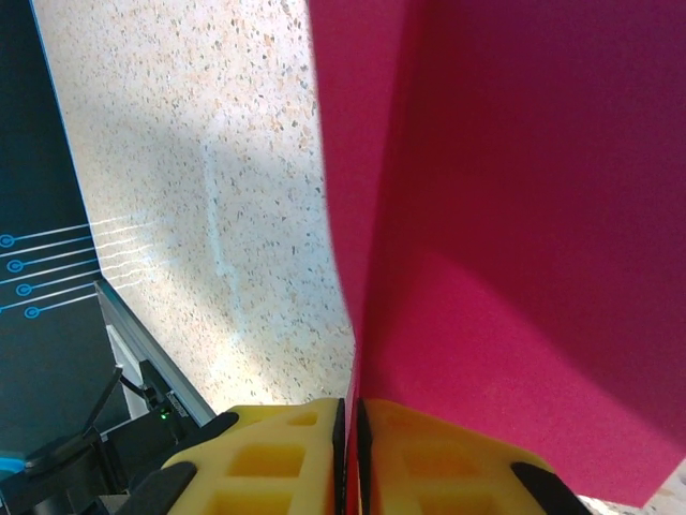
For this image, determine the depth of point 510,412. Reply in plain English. From where the picture was taken, point 510,412 is about 11.6cm away.
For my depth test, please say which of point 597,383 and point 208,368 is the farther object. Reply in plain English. Checking point 597,383 against point 208,368, the farther from the camera turns out to be point 208,368.
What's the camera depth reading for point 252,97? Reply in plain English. By my estimate, point 252,97 is 17.7cm from the camera.
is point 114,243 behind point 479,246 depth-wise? Yes.
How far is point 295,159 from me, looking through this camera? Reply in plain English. In camera coordinates, point 295,159 has a depth of 16.6cm.
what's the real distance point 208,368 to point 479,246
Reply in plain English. Straight-line distance, point 208,368 to point 479,246: 27.4cm.
